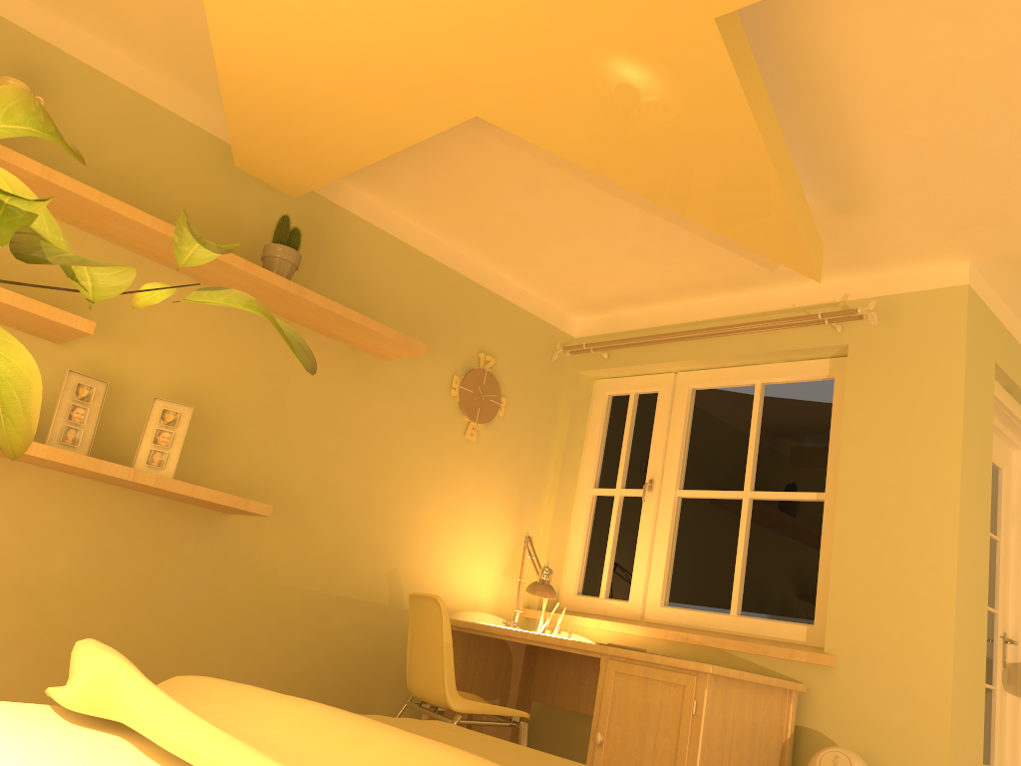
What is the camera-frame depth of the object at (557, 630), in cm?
407.6
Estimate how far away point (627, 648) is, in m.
3.40
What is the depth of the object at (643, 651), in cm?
343.3
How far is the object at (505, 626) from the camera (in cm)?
390.0
